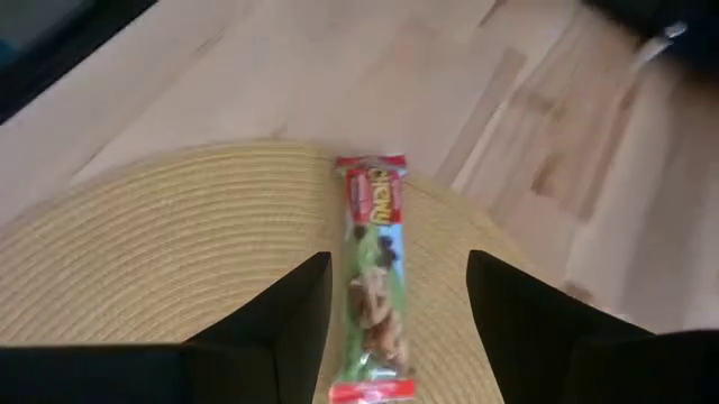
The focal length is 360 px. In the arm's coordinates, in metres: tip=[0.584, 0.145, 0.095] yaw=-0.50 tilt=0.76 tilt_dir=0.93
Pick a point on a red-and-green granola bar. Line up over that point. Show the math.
Red-and-green granola bar: pixel (373, 294)
Spot straight below the gripper: (364, 300)
Offset right in the picture ≈ 0.005 m
Offset up in the picture ≈ 0.003 m
Picture right, in the arm's axes = (cos(yaw), sin(yaw)) = (cos(-0.50), sin(-0.50)) = (0.878, -0.479)
Picture up, in the arm's axes = (-sin(yaw), cos(yaw)) = (0.479, 0.878)
Move = offset right × picture right + offset up × picture up = 0.005 × (0.878, -0.479) + 0.003 × (0.479, 0.878) = (0.006, 0.000) m
New position = tip + move = (0.584, 0.145) + (0.006, 0.000) = (0.590, 0.145) m
Length of the move = √(0.006² + 0.000²) = 0.006 m
Lined up before moving (within 0.02 m)? 0.006 < 0.02, so yes
